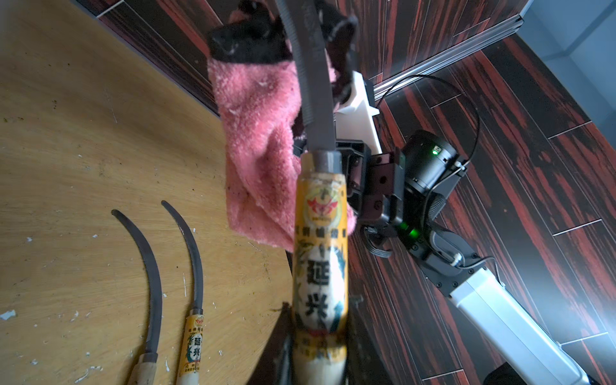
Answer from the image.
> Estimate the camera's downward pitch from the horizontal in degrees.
12
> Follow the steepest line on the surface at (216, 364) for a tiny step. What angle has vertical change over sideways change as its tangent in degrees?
0
